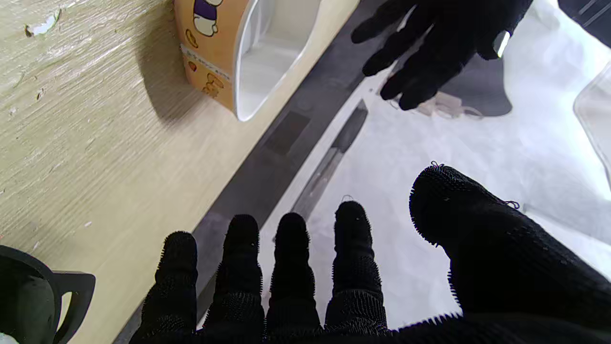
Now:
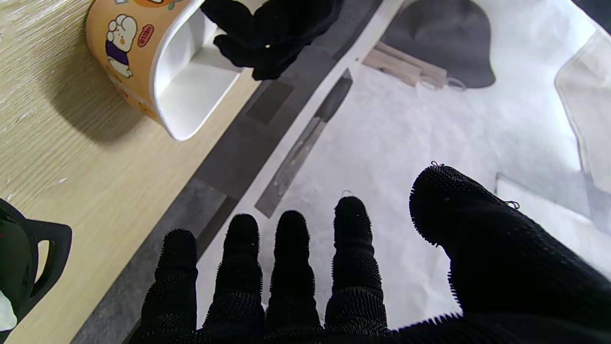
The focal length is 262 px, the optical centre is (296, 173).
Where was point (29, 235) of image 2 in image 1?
[54, 289]
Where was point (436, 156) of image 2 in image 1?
hidden
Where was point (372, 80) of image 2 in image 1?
[387, 110]
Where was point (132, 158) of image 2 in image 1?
[156, 197]
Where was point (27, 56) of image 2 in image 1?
[67, 107]
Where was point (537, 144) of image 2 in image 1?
[563, 173]
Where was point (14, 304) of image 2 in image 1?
out of view
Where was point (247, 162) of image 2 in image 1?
[265, 194]
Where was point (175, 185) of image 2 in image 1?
[194, 219]
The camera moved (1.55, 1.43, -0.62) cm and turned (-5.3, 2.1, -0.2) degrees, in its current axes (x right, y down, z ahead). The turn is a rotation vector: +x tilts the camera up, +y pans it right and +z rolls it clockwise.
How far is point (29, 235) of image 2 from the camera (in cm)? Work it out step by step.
In image 1: (54, 289)
Lens distortion: small
With the camera's turn undone = (54, 289) rotated by (5.3, -2.1, 0.2) degrees = (45, 264)
Parallax in y = 264 - 235 = 29 px
Pixels from centre = 264 - 173 = 91 px
Depth = (focal length × move down - pixels from centre × move ahead) / parallax = (262 × 1.43 - 91 × (-0.62)) / 29 = (374.66 - (-56.42)) / 29 = 431.08 / 29 = 14.9 cm
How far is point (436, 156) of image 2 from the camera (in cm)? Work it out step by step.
In image 1: hidden, so can't triangulate
Estimated depth ≈ 55.2 cm
